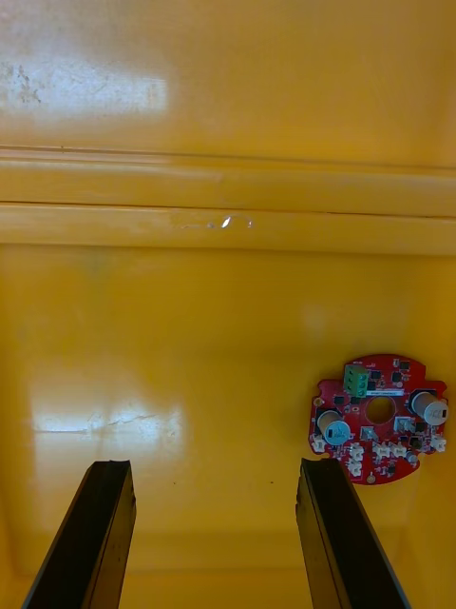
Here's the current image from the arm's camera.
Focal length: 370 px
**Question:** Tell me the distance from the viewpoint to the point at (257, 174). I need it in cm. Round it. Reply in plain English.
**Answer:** Looks like 14 cm.

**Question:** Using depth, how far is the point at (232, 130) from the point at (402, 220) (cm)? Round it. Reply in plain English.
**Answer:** Just about 10 cm.

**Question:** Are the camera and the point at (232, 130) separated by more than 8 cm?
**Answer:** yes

